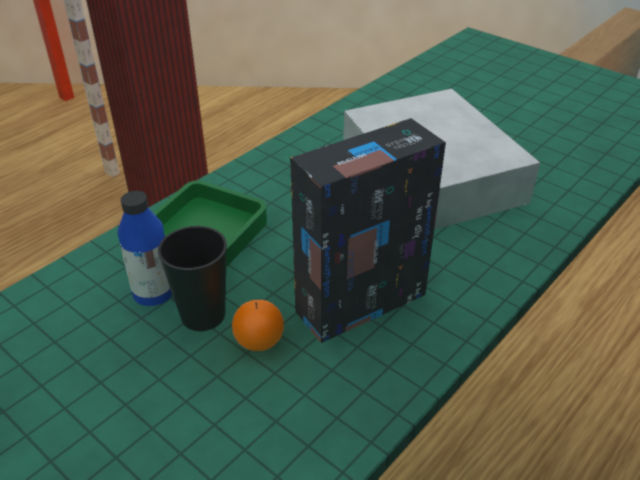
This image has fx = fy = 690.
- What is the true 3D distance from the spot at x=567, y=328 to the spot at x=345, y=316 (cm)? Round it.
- 141 centimetres
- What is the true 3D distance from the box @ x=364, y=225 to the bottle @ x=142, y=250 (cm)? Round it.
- 27 centimetres
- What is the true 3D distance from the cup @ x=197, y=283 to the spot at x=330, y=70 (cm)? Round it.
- 253 centimetres
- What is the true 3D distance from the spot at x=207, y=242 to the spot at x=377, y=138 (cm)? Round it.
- 24 centimetres
